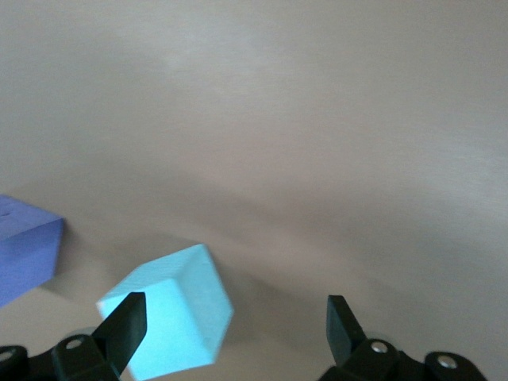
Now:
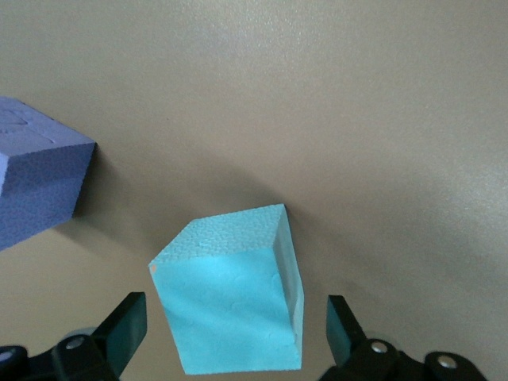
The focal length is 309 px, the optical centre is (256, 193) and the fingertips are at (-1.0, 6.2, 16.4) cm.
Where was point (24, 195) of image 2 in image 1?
[11, 266]
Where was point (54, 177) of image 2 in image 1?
[32, 249]
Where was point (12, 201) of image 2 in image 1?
[3, 271]
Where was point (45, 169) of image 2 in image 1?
[24, 245]
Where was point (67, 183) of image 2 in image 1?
[43, 252]
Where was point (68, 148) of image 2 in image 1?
[41, 226]
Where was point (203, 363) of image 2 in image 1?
[146, 369]
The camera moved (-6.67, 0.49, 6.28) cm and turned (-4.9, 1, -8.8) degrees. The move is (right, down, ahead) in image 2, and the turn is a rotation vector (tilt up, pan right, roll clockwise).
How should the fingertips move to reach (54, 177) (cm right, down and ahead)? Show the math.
Match in image 1: (32, 249)
Lens distortion: small
Corrected for the turn = (32, 249) rotated by (4.9, -1, 8.8) degrees = (21, 187)
Shift in x = 21 - 54 = -33 px
Pixels from centre = 21 - 256 = -235 px
Depth = (focal length * move right - pixels from centre * move ahead) / shift = (309 * (-6.67) - (-235) * 6.28) / (-33) = (-2061.03 - (-1475.8)) / (-33) = -585.23 / (-33) = 17.7 cm
Right of the camera ~ -11.8 cm
Down from the camera ~ -1.0 cm
From the fingertips = (right, down, depth) - fingertips = (-11.8, -1.0, 17.7) - (-1.0, 6.2, 16.4) = (-10.8, -7.2, 1.3) cm
Between the fingers? no
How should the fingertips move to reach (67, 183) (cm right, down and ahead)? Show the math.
Match in image 1: (43, 252)
Lens distortion: small
Corrected for the turn = (43, 252) rotated by (4.9, -1, 8.8) degrees = (32, 192)
Shift in x = 32 - 67 = -35 px
Pixels from centre = 32 - 256 = -224 px
Depth = (focal length * move right - pixels from centre * move ahead) / shift = (309 * (-6.67) - (-224) * 6.28) / (-35) = (-2061.03 - (-1406.72)) / (-35) = -654.31 / (-35) = 18.7 cm
Right of the camera = (x - centre x) * depth / focal length = (67 - 256) * 18.7 / 309 = -11.4 cm
Down from the camera = (y - centre y) * depth / focal length = (183 - 193) * 18.7 / 309 = -0.6 cm
From the fingertips = (right, down, depth) - fingertips = (-11.4, -0.6, 18.7) - (-1.0, 6.2, 16.4) = (-10.4, -6.8, 2.3) cm
Between the fingers? no
